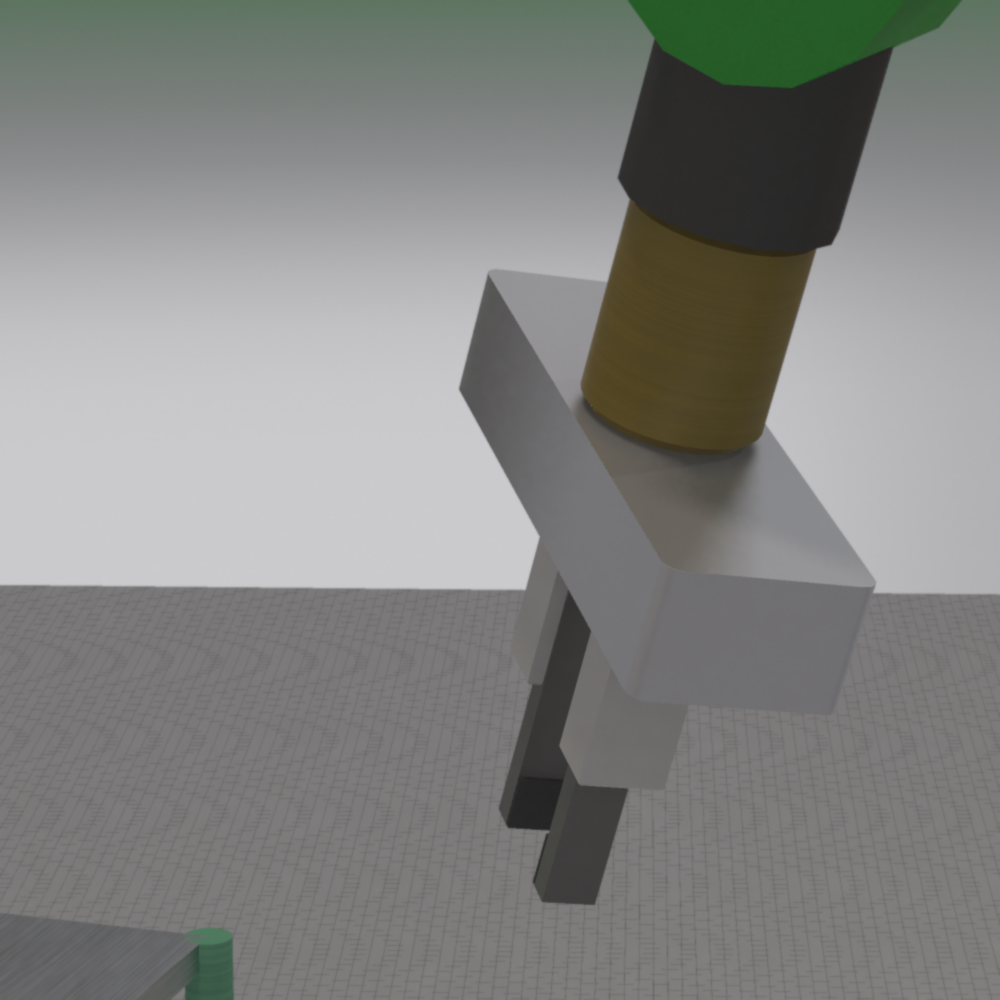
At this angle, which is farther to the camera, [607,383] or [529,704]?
[529,704]

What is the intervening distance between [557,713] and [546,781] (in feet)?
0.063

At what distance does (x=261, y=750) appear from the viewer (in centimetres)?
451.1

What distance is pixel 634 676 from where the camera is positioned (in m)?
0.775

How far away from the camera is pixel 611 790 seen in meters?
0.858

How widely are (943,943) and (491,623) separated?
1415 millimetres

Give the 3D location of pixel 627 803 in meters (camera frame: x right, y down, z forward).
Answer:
(0.156, 0.371, 4.297)

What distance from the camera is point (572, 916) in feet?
12.817

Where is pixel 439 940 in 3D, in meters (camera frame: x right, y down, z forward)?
(-0.066, 0.481, 3.833)

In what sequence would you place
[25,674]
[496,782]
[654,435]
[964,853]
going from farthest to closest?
[25,674] → [496,782] → [964,853] → [654,435]

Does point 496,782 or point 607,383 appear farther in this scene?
point 496,782

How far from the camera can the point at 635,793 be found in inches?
170.70

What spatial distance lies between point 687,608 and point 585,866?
0.122m

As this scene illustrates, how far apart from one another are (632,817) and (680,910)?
1.085 ft

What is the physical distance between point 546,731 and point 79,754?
3.658 metres

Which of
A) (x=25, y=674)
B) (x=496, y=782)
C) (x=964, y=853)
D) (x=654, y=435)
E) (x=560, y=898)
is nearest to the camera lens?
(x=654, y=435)

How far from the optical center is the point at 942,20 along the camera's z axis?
0.813m

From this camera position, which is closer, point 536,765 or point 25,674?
point 536,765

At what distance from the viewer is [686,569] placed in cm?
76.3

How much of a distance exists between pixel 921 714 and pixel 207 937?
351.0cm

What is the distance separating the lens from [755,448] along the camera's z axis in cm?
83.2

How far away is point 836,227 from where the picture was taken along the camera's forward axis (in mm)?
803

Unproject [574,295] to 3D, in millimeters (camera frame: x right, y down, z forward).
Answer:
(19, -52, 893)
